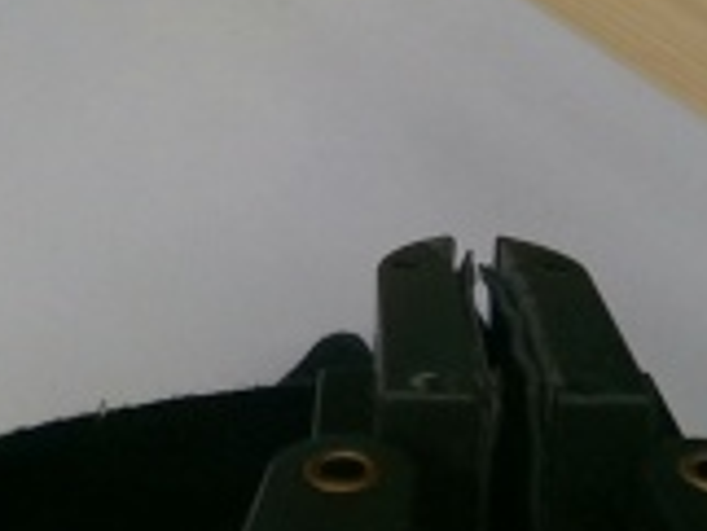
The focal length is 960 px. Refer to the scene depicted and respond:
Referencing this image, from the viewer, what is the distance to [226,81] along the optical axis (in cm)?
26.9

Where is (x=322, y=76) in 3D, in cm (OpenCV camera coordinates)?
(-0.8, -5.3, 26.7)

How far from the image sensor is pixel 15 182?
0.855 feet

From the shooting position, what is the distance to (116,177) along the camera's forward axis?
10.14 inches

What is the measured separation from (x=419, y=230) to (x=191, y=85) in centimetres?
8.0

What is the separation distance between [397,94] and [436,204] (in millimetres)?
37

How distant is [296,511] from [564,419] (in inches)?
0.94

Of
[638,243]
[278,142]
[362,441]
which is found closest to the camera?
[362,441]

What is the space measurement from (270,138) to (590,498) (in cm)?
19.2

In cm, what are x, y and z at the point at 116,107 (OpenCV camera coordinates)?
(-6.6, -4.4, 26.9)

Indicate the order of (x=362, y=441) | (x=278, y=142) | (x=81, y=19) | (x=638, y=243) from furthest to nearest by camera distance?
(x=81, y=19) → (x=278, y=142) → (x=638, y=243) → (x=362, y=441)

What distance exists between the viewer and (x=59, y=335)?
9.34 inches

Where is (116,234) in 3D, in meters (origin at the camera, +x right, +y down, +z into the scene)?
(-0.061, -0.008, 0.249)

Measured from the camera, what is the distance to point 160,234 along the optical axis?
0.248 meters

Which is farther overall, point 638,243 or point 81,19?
point 81,19

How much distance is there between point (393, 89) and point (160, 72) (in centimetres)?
6.7

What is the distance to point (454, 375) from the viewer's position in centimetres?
8.3

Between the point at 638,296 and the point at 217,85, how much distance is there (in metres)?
0.128

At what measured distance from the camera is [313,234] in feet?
0.799

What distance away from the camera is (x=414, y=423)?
80mm

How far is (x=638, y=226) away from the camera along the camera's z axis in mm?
235

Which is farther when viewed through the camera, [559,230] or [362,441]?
[559,230]
